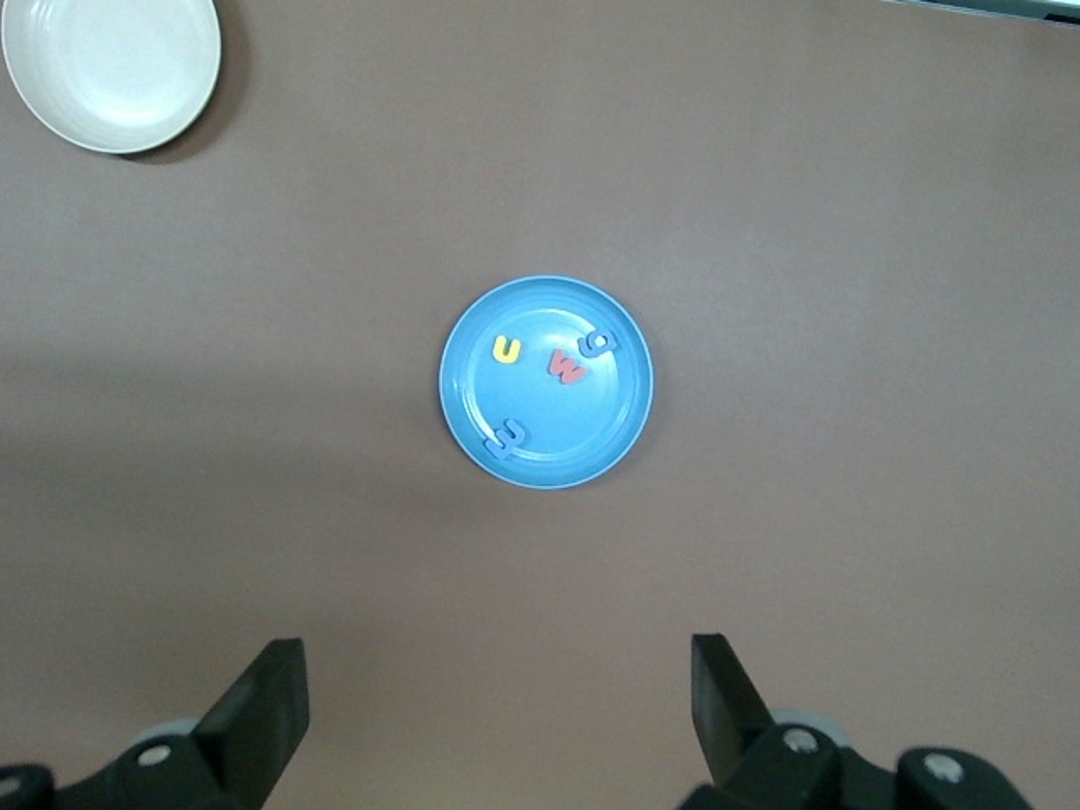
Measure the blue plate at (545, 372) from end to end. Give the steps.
Physical size: about 19.7 cm
Endpoints: (546, 277), (546, 488)
Apparent size = 488 - 277 = 211 px
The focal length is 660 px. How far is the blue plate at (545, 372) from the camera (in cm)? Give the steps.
Depth = focal length * physical size / apparent size = 660 * 19.7 / 211 = 61.6 cm
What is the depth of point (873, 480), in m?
0.62
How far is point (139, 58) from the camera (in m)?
0.61
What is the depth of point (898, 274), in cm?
60.5
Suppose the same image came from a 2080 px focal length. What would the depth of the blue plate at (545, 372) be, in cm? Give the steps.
Depth = focal length * physical size / apparent size = 2080 * 19.7 / 211 = 194.2 cm
